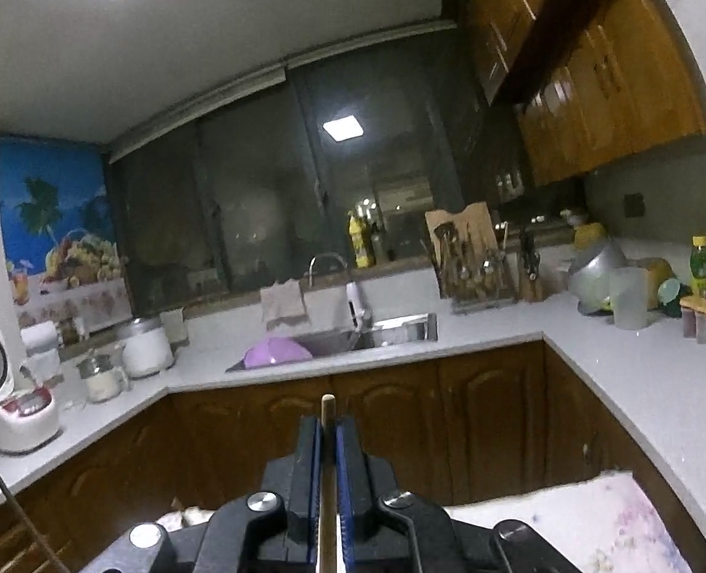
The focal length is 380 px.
### Estimate the camera's range to the spot at pixel x=122, y=149.
A) 3 ft B) 15 ft C) 7 ft
C) 7 ft

### Would you say the spot at pixel x=166, y=467 lies more than 2.3 ft from where the camera is?
A) No B) Yes
B) Yes

### The spot at pixel x=602, y=492 is it farther from camera than the spot at pixel x=16, y=354?
A) Yes B) No
B) No

### What distance separates the spot at pixel x=112, y=316 from the camera?
A) 18 ft B) 13 ft C) 6 ft D) 9 ft
C) 6 ft

### What's the depth of the spot at pixel x=480, y=75 in this frame?
A) 5 ft B) 13 ft C) 8 ft D) 3 ft
A) 5 ft

### Range to the spot at pixel x=437, y=435? Roughly is fine.
4 ft

